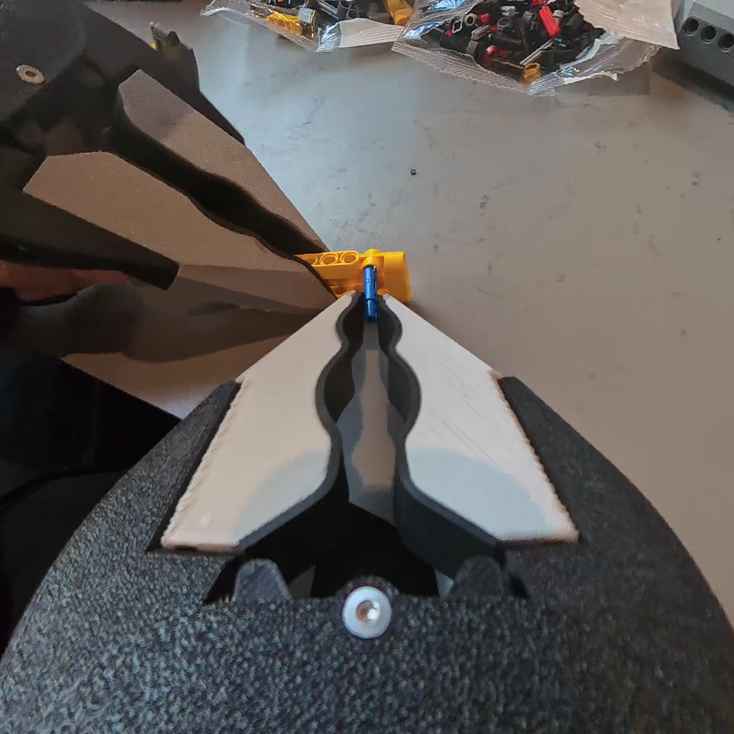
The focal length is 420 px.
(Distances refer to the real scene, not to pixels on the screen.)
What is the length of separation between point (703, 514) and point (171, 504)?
14.3cm

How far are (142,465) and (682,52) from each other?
255mm

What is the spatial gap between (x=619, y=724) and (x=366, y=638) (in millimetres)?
27

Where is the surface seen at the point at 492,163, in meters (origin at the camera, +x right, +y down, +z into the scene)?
(0.057, -0.093, 0.188)

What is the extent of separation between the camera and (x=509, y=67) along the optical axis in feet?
0.652

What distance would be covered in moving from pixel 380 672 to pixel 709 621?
4.3cm

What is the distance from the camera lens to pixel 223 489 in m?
0.073

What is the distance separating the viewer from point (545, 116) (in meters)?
0.191

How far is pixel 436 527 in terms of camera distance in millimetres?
70

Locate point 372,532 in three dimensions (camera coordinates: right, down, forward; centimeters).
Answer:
(0.2, 5.6, 14.9)

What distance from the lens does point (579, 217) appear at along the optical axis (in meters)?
0.169

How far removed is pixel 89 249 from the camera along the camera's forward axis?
0.368ft

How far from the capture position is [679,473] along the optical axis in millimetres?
131

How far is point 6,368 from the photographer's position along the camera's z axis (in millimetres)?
353

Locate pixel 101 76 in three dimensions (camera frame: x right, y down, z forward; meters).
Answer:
(-0.084, -0.092, 0.129)

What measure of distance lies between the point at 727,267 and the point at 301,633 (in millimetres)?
182

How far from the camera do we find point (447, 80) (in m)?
0.213
